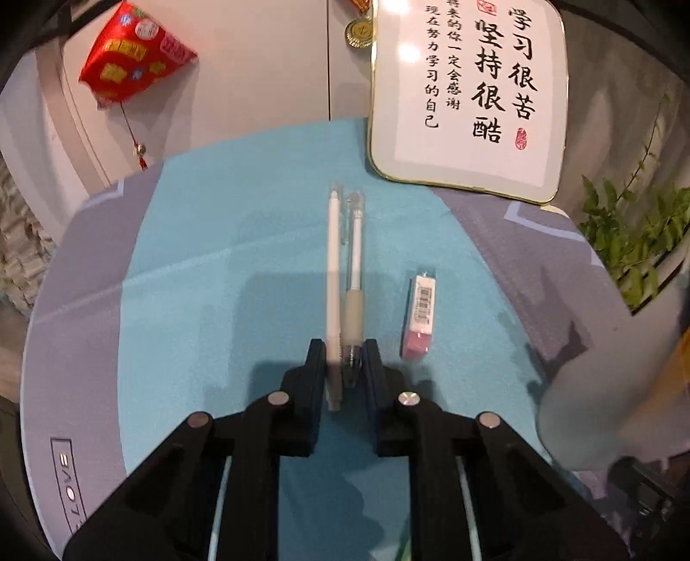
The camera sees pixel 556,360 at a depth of 0.121 metres.
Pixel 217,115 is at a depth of 0.378 metres.
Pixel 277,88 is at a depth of 0.371 metres.
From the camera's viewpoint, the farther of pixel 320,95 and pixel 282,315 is pixel 320,95.
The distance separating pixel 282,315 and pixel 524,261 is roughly 0.169 metres.
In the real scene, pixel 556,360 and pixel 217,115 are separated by 0.577 metres, point to point.
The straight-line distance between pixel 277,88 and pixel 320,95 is 0.084 metres.
